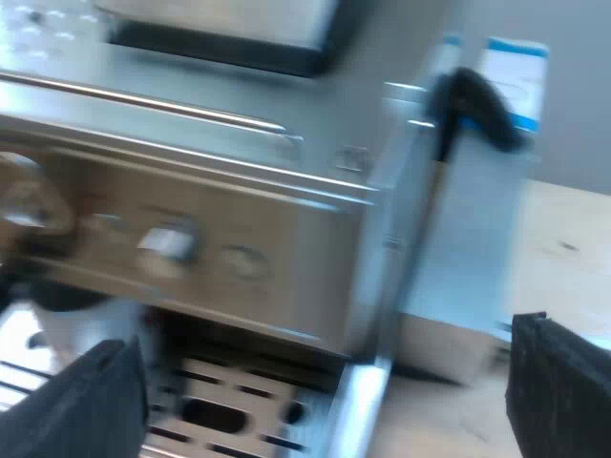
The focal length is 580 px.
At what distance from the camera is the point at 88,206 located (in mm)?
252

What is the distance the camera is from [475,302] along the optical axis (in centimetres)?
47.2

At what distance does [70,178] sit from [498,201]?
41.7 centimetres

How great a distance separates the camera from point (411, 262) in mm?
499

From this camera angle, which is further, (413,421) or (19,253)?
(413,421)

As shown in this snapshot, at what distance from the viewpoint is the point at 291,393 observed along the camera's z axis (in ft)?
1.46

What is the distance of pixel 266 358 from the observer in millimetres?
468

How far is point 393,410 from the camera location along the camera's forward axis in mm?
495

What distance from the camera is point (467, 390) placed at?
0.51 m

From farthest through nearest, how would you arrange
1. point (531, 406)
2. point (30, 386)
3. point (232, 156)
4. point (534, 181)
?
1. point (534, 181)
2. point (30, 386)
3. point (232, 156)
4. point (531, 406)

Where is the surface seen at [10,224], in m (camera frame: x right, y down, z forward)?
(-0.142, -0.007, 0.275)

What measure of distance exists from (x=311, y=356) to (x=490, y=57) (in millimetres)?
442

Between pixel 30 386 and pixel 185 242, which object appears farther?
pixel 30 386

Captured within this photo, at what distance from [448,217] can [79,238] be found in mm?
358

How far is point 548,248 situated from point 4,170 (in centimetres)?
54.2

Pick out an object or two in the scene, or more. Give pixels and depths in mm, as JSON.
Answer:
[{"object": "drip tray", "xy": [239, 405], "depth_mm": 439}, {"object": "mug", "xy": [72, 329], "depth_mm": 385}]

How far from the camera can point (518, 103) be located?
25.03 inches

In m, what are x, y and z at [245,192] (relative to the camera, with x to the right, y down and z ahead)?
(-0.026, -0.018, 0.221)
